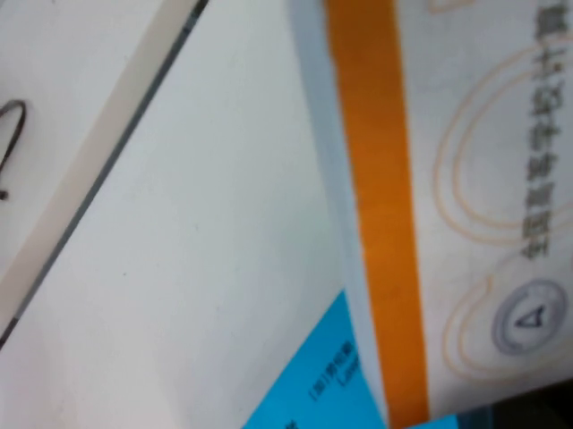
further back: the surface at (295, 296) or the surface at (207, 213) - The surface at (207, 213)
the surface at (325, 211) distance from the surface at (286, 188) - 4.0 cm
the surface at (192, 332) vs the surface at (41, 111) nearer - The surface at (192, 332)
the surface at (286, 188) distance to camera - 35.4 cm
